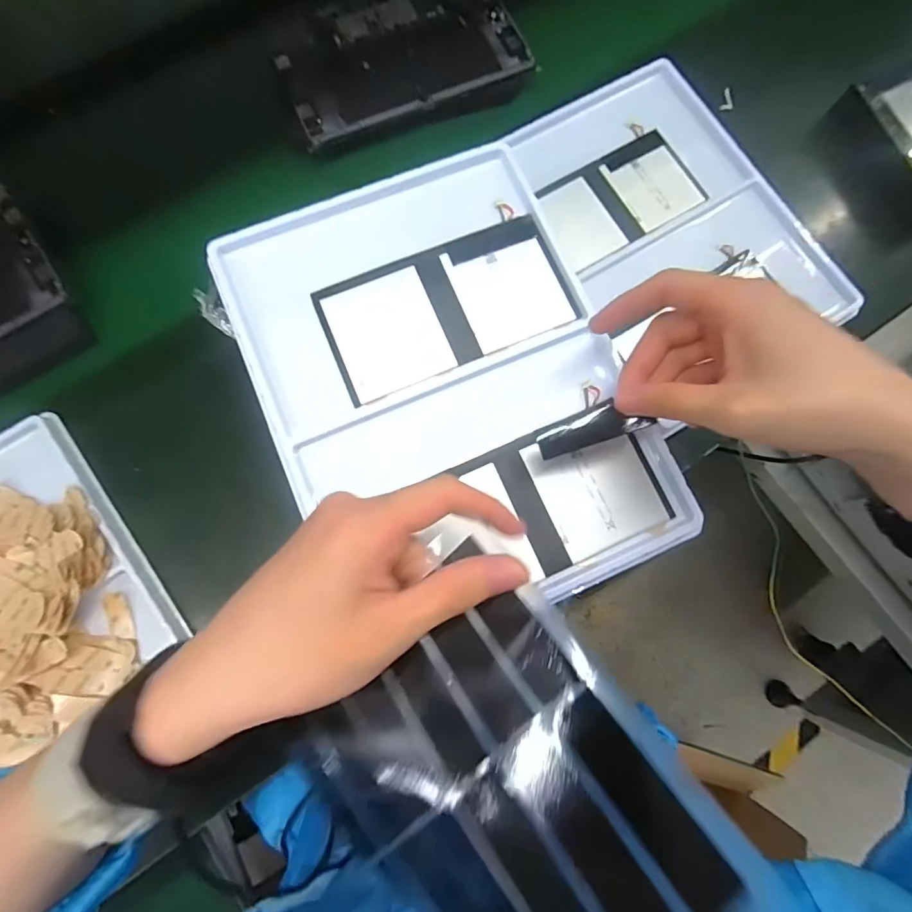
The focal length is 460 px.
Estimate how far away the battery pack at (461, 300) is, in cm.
32.9
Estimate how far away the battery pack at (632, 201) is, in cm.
44.9
